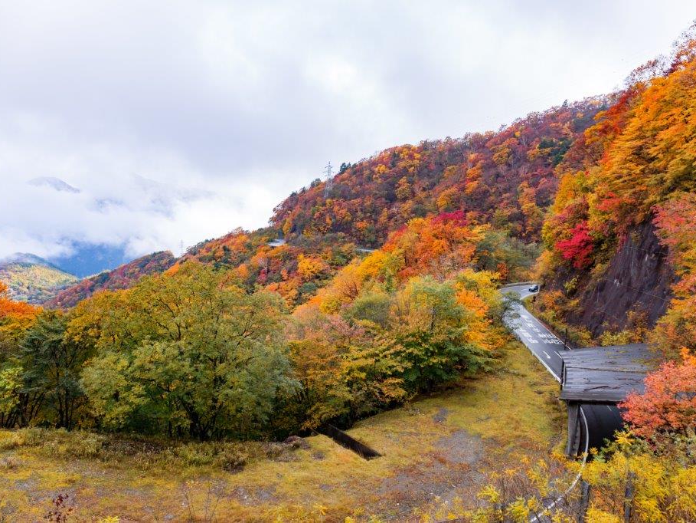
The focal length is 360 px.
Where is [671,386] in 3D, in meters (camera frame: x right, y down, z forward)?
(8.89, 3.41, 9.90)

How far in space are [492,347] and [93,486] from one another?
2474cm

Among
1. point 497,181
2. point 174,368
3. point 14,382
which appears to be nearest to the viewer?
point 174,368

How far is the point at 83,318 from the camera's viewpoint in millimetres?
20915

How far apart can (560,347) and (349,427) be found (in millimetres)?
19854

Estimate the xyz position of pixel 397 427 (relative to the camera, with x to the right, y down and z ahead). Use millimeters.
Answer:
(2797, 9291, 20313)

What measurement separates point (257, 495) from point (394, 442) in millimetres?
8012

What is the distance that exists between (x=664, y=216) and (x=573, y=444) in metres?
12.4

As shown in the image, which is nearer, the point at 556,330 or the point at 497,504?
the point at 497,504

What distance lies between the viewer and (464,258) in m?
41.2

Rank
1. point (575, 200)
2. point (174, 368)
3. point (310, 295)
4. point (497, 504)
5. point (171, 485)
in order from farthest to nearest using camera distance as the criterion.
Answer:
point (310, 295) → point (575, 200) → point (174, 368) → point (171, 485) → point (497, 504)

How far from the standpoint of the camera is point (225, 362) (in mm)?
17064

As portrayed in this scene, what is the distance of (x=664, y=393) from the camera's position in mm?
10145

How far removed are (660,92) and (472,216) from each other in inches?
1673

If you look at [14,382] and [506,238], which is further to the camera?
[506,238]

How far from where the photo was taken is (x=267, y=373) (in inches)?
691

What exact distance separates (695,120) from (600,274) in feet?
40.4

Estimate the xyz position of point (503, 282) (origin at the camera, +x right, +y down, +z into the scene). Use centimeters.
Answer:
(2246, 304, 5225)

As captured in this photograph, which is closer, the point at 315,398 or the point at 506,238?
the point at 315,398

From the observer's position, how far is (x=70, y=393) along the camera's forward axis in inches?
864

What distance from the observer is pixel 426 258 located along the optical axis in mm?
42012

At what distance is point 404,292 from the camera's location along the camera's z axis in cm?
2616

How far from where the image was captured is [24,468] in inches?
511
